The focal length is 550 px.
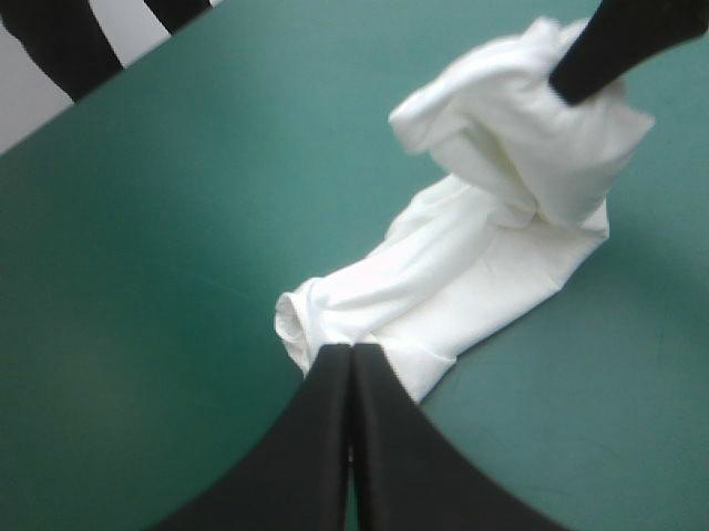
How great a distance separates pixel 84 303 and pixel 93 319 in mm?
18

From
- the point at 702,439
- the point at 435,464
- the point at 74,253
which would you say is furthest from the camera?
the point at 74,253

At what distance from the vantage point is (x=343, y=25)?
556mm

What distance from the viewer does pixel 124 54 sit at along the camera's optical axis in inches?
64.61

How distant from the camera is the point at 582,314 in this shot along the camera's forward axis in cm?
42.1

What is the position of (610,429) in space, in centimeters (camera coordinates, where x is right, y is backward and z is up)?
(18.3, -38.9, -13.5)

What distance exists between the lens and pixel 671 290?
416mm

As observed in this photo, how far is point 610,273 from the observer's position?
0.428 m

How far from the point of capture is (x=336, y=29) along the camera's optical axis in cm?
55.6

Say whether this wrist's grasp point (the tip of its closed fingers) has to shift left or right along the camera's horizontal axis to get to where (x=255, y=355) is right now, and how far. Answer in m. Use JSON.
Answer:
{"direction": "left", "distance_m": 0.080}

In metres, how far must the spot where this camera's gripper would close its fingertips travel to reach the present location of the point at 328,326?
0.298

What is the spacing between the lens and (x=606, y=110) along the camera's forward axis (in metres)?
0.291

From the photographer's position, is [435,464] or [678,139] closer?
[435,464]

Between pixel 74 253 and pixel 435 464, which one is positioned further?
pixel 74 253

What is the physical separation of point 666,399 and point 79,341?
1.549ft

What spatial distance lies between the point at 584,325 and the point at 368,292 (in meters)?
0.165

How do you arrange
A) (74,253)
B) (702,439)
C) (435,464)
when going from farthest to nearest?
(74,253)
(702,439)
(435,464)

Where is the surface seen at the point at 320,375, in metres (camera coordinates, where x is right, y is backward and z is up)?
(-0.005, -0.099, -0.025)

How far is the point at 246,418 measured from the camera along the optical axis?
43.8 cm

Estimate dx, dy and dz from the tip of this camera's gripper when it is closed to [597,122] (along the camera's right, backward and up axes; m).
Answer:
(0.129, -0.172, 0.093)

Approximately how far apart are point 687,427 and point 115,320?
456 mm

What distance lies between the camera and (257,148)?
1.718ft

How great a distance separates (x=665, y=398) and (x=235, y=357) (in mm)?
325

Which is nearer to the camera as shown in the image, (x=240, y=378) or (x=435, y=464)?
(x=435, y=464)

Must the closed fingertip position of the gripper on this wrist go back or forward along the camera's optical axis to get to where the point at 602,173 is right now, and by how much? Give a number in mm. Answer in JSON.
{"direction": "forward", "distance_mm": 195}

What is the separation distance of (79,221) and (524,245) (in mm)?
410

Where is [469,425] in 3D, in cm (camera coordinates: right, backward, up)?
(8.8, -40.6, -13.8)
